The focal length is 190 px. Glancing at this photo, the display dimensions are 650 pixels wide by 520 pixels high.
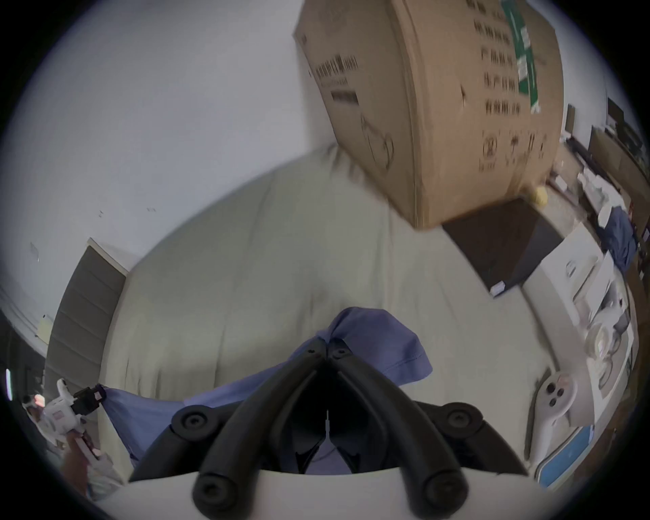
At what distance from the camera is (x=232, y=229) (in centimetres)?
55.2

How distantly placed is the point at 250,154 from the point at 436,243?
752mm

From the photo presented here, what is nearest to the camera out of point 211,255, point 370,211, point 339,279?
point 339,279

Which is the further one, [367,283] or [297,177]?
[297,177]

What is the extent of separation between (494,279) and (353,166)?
0.480m

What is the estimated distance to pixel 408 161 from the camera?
0.259 metres

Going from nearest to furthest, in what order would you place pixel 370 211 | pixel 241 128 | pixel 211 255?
1. pixel 370 211
2. pixel 211 255
3. pixel 241 128

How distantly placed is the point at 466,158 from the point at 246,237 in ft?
1.721

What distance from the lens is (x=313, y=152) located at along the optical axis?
70.9 cm

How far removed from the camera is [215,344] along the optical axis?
32.4cm

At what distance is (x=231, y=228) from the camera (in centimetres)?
55.6

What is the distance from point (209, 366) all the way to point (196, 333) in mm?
95

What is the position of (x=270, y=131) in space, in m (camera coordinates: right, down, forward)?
(-0.215, -0.512, 0.637)

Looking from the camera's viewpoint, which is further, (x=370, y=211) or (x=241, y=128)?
(x=241, y=128)

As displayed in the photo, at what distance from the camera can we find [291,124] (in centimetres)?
63.7

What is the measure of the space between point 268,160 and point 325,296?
675 millimetres

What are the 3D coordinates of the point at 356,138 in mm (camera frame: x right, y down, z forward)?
(87, -332, 454)

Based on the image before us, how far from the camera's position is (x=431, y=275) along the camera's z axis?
0.917 ft

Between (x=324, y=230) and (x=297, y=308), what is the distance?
178 mm

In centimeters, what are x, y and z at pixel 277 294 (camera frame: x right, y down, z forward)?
(-8.8, 6.3, 35.0)

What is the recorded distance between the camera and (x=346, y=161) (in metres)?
0.571

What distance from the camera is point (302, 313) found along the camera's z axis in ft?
1.021

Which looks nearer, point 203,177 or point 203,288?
point 203,288
